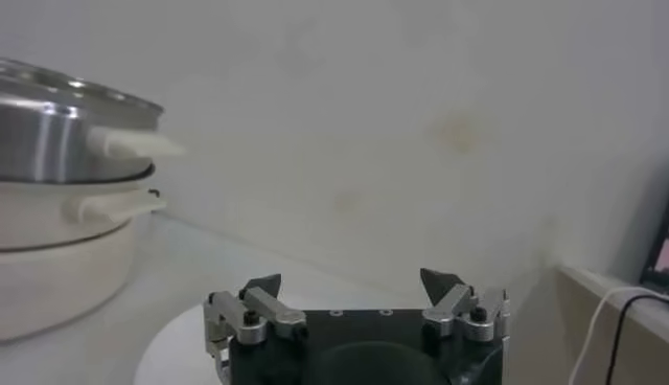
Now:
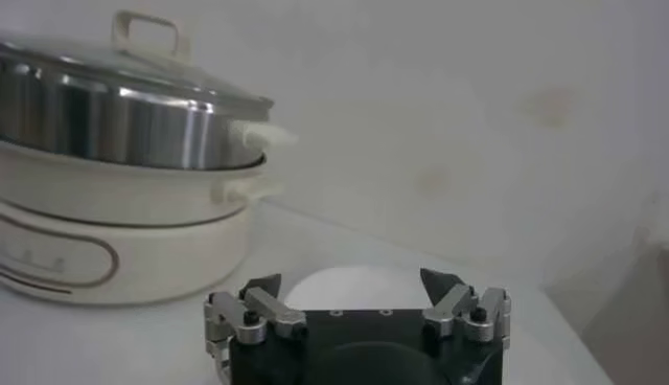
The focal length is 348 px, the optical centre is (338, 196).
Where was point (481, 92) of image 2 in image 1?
[399, 117]
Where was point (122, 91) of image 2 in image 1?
out of view
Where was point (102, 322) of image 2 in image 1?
out of view
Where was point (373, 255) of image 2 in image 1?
[288, 279]
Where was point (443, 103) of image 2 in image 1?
[364, 125]
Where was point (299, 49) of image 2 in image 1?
[219, 61]
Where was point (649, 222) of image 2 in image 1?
[547, 246]
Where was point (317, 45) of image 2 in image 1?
[238, 58]
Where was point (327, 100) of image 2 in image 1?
[247, 116]
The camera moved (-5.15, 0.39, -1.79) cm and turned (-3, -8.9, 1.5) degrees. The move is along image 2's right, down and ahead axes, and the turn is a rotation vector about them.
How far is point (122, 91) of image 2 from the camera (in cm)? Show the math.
In image 1: out of view, so can't triangulate
Estimated depth ≈ 27.5 cm
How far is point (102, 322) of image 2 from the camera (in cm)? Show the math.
In image 1: out of view, so can't triangulate
Estimated depth ≈ 32.2 cm
